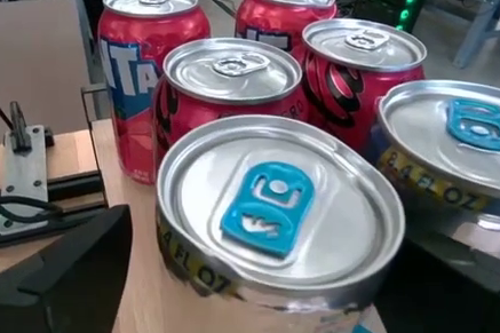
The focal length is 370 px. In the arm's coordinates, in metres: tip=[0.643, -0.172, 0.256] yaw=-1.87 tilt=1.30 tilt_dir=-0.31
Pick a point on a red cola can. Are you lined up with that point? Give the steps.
Red cola can: pixel (232, 77)
Where the gripper would land if lowered vertically: (240, 227)
Error right in the picture ≈ -0.001 m
Error up in the picture ≈ 0.050 m
Picture right, in the arm's axes = (cos(yaw), sin(yaw)) = (cos(-1.87), sin(-1.87)) = (-0.295, -0.956)
Picture up, in the arm's axes = (-sin(yaw), cos(yaw)) = (0.956, -0.295)
Move = error right · picture right + error up · picture up = -0.001 · (-0.295, -0.956) + 0.050 · (0.956, -0.295) = (0.048, -0.014) m
New position = tip + move = (0.643, -0.172) + (0.048, -0.014) = (0.691, -0.186) m
Length of the move = √(0.048² + (-0.014)²) = 0.050 m
Lined up (within 0.02 m)? 0.050 ≥ 0.02, so no
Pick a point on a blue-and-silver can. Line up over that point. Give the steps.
Blue-and-silver can: pixel (471, 152)
Where the gripper would land if lowered vertically: (240, 227)
Error right in the picture ≈ 0.056 m
Error up in the picture ≈ -0.001 m
Picture right, in the arm's axes = (cos(yaw), sin(yaw)) = (cos(-1.87), sin(-1.87)) = (-0.295, -0.956)
Picture up, in the arm's axes = (-sin(yaw), cos(yaw)) = (0.956, -0.295)
Move = error right · picture right + error up · picture up = 0.056 · (-0.295, -0.956) + (-0.001) · (0.956, -0.295) = (-0.017, -0.053) m
New position = tip + move = (0.643, -0.172) + (-0.017, -0.053) = (0.626, -0.225) m
Length of the move = √((-0.017)² + (-0.053)²) = 0.056 m
Lined up before moving (within 0.02 m)? 0.056 ≥ 0.02, so no
